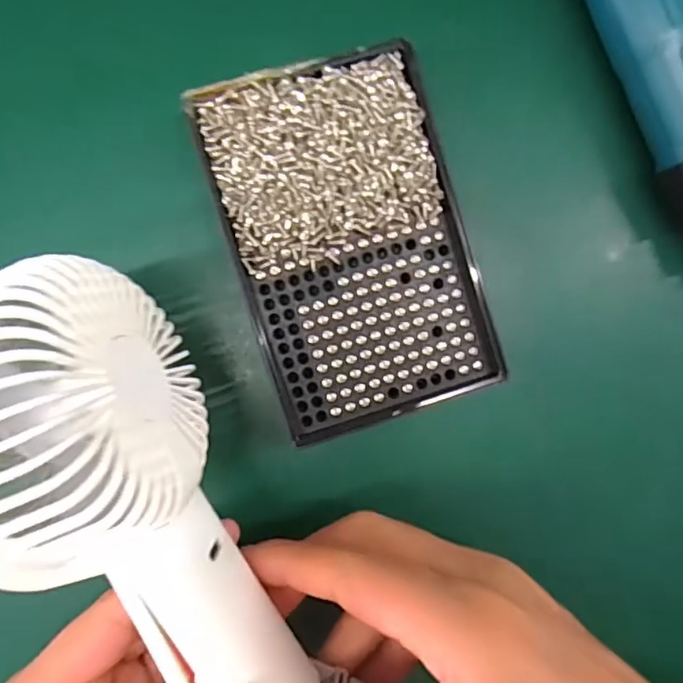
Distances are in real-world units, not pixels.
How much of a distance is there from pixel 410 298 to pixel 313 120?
7.7 cm

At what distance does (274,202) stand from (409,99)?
0.213 feet

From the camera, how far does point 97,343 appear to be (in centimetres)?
14.4

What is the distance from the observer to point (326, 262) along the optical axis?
8.65 inches

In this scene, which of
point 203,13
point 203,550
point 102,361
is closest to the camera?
point 102,361

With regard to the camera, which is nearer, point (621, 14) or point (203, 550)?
point (203, 550)

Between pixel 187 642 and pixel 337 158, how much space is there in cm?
16.9

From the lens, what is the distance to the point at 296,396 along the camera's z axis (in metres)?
0.221

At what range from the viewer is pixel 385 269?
8.77 inches

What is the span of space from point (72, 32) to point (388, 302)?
25.6 cm

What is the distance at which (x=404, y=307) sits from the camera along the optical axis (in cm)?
22.3

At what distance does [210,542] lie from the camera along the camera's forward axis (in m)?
0.168

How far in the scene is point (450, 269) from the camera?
224mm

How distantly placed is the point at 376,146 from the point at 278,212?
0.045 m

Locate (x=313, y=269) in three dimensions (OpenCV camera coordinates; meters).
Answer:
(-0.011, -0.028, 0.219)

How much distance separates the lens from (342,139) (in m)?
0.211

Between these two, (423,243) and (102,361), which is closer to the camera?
(102,361)

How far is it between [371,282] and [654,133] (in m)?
0.130

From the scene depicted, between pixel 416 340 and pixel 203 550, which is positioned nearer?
pixel 203 550

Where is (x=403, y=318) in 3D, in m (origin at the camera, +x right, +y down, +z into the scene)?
(0.025, -0.009, 0.224)

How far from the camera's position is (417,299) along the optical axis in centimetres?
22.4

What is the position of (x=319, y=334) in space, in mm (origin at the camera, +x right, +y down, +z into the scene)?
(-9, -3, 221)

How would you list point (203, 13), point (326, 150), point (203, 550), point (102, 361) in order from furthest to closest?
point (203, 13)
point (326, 150)
point (203, 550)
point (102, 361)
